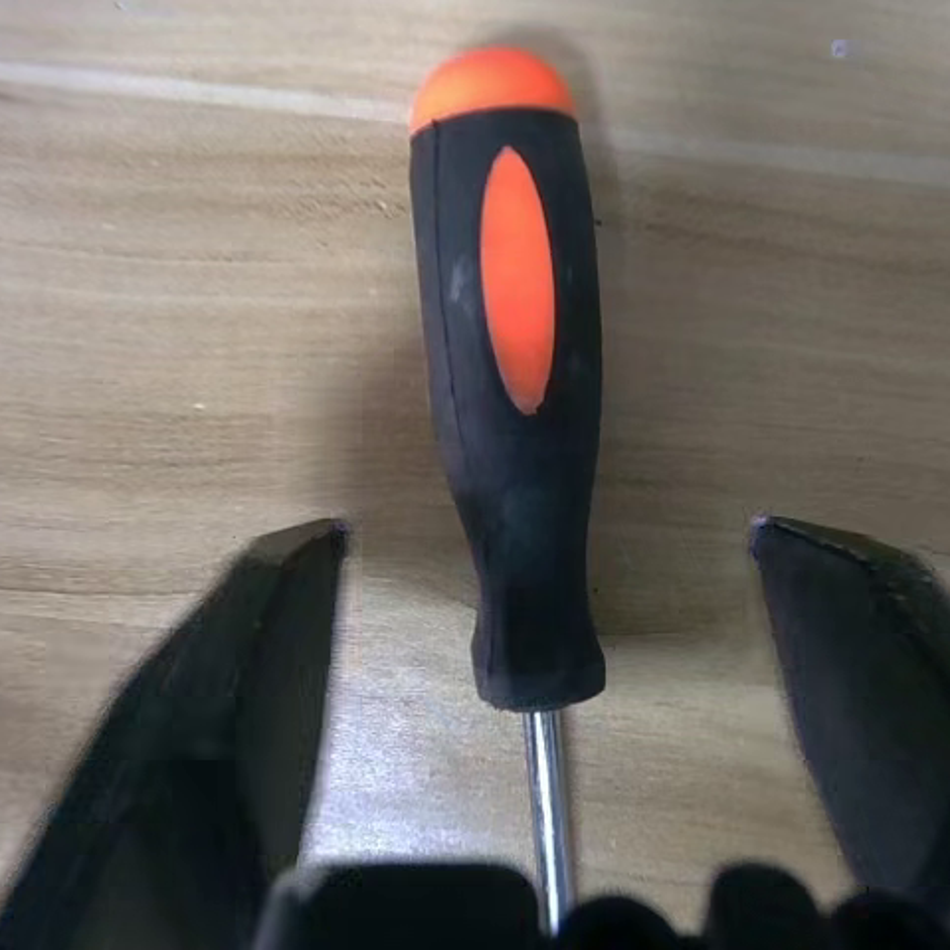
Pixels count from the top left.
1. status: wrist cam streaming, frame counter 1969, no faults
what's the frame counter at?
1969
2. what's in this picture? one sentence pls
A black and orange screwdriver-like tool lying on a wood-grain surface between two open dark gripper jaws.
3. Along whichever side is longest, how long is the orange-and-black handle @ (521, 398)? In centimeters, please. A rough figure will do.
9 centimetres
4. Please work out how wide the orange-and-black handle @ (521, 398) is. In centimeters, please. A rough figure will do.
2 centimetres
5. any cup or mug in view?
No, none visible.
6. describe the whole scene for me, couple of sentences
A tool that looks like a screwdriver, with a black and orange handle and a shiny metal shaft, lies on a light wood-grain surface. Two dark gripper jaws are open on either side of it, and more dark gripper parts cover the bottom edge of the view.
